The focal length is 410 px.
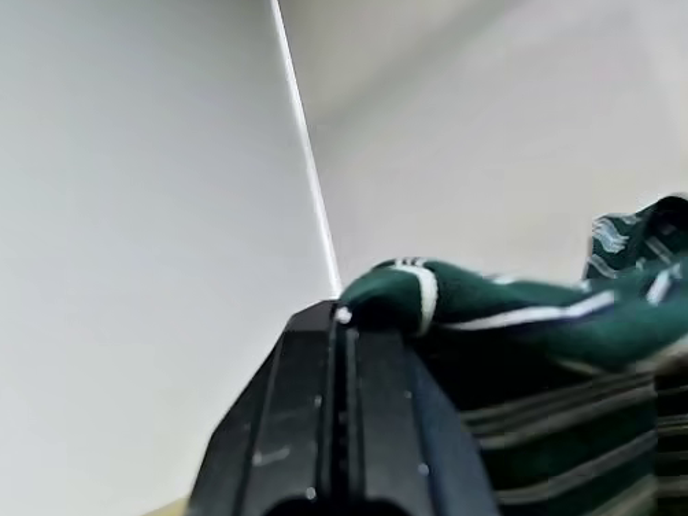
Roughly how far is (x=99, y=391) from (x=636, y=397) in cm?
72.9

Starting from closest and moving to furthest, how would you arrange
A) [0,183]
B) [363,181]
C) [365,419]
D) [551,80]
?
[365,419]
[0,183]
[551,80]
[363,181]

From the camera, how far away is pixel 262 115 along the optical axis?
3.414 feet

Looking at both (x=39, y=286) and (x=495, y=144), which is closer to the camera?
(x=39, y=286)

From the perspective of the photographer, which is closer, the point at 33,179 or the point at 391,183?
the point at 33,179

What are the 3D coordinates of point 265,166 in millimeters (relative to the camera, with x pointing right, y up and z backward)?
(-194, 224, -1014)

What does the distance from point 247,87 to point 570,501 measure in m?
1.078

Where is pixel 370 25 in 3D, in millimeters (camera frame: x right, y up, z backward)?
(65, 574, -1034)

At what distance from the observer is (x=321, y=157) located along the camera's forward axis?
3.719 ft

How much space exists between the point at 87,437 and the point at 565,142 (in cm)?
98.0

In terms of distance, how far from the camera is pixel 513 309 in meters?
0.084

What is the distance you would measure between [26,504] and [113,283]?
0.327 m

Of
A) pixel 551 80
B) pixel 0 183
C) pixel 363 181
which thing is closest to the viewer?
pixel 0 183

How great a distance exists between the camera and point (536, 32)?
842mm

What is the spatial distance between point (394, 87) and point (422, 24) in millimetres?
146

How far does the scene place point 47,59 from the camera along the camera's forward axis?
69.8 centimetres

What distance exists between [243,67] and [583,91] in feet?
2.481

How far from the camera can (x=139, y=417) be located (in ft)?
2.227

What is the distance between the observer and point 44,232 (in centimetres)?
63.3

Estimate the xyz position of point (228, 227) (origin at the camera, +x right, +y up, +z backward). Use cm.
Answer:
(-25.2, 6.7, -89.5)

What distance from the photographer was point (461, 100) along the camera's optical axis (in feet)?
3.043

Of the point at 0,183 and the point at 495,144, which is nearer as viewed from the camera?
the point at 0,183

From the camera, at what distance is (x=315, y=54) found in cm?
112.2
